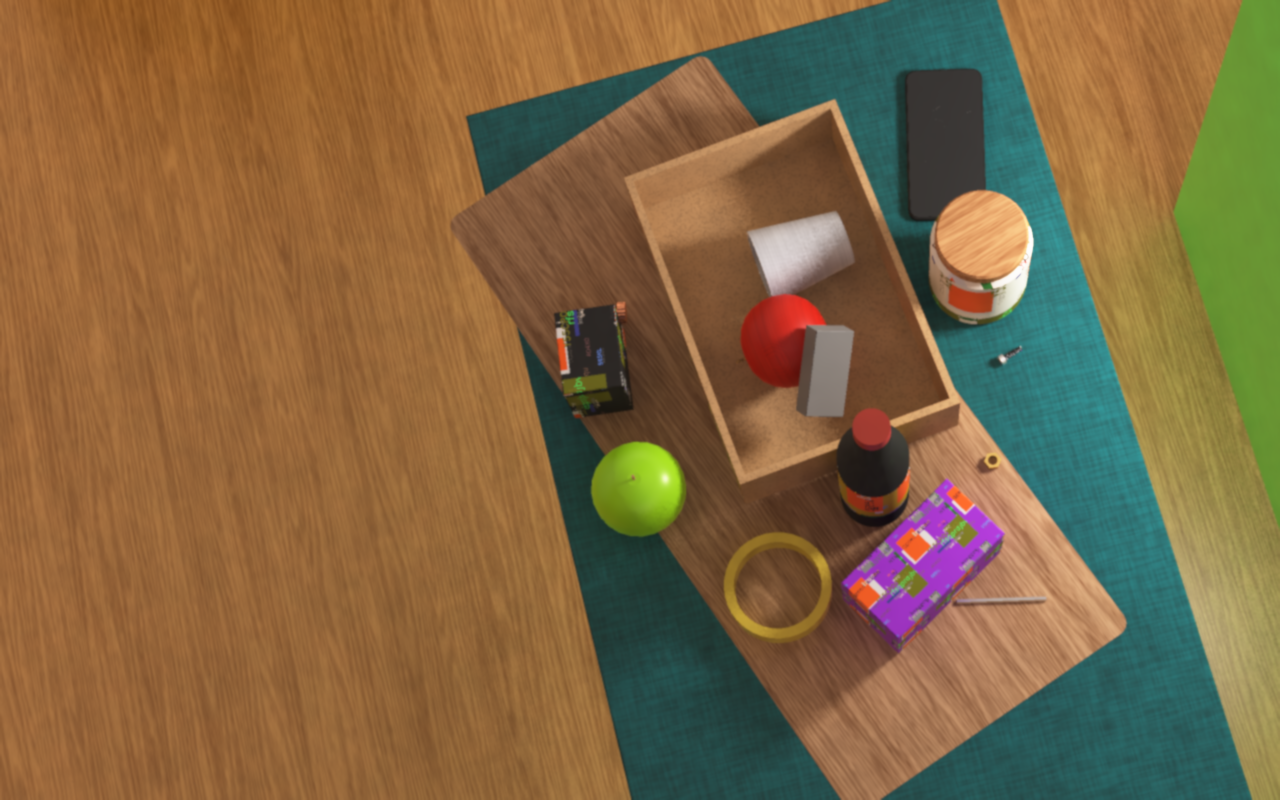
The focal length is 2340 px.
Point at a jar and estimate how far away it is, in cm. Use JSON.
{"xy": [979, 257], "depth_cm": 197.4}
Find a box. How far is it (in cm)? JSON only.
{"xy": [922, 565], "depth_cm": 195.8}
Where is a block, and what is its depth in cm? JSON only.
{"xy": [824, 370], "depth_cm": 200.1}
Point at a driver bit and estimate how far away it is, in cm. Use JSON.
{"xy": [1001, 599], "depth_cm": 201.6}
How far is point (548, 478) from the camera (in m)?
3.015
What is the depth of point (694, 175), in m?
2.114
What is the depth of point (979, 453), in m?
2.056
